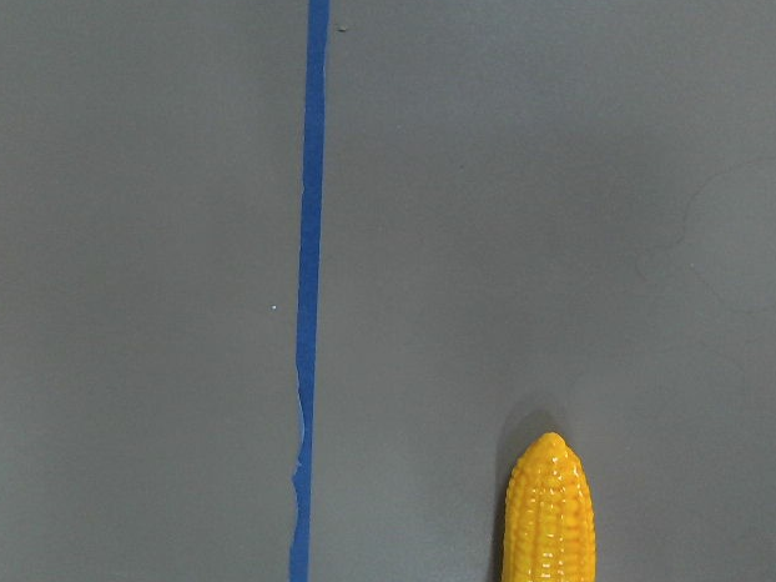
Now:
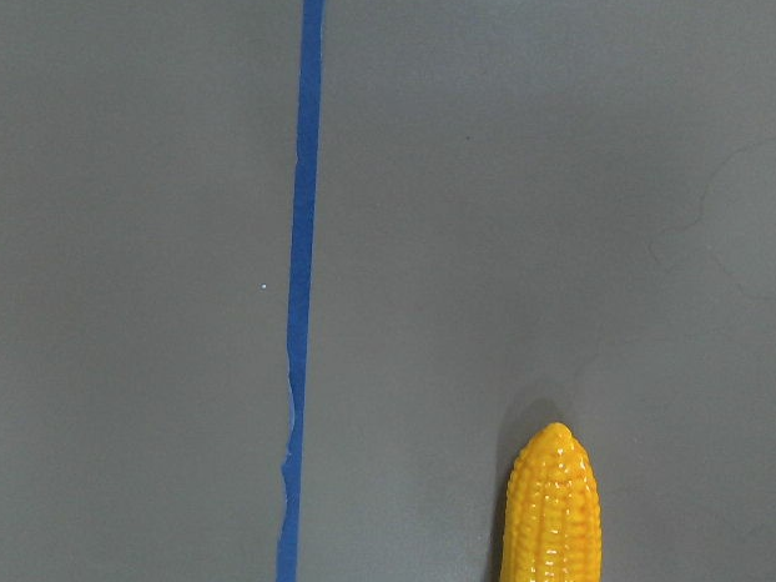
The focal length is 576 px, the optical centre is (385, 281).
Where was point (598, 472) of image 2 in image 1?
[590, 479]
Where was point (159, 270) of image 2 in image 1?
[176, 294]
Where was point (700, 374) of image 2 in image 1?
[687, 384]
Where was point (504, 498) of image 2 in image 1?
[503, 505]
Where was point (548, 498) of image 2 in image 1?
[543, 504]
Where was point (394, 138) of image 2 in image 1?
[394, 167]
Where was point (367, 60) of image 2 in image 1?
[367, 96]
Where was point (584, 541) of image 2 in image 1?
[578, 544]
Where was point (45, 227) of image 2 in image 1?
[70, 256]
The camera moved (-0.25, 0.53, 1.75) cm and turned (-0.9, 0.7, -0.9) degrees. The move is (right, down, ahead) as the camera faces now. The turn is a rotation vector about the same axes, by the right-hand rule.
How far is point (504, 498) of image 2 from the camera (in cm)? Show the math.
In image 1: (503, 505)
Lens distortion: small
With the camera's turn undone = (503, 505) rotated by (0.9, -0.7, 0.9) degrees = (492, 496)
Shift in x = 492 - 504 = -12 px
Pixels from centre = 492 - 385 = 107 px
Depth = (focal length × move right - pixels from centre × move ahead) / shift = (576 × (-0.25) - 107 × 1.75) / (-12) = (-144 - 187.25) / (-12) = -331.25 / (-12) = 27.6 cm
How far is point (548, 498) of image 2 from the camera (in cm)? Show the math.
In image 1: (543, 504)
Lens distortion: small
With the camera's turn undone = (543, 504) rotated by (0.9, -0.7, 0.9) degrees = (531, 495)
Shift in x = 531 - 548 = -17 px
Pixels from centre = 531 - 385 = 146 px
Depth = (focal length × move right - pixels from centre × move ahead) / shift = (576 × (-0.25) - 146 × 1.75) / (-17) = (-144 - 255.5) / (-17) = -399.5 / (-17) = 23.5 cm
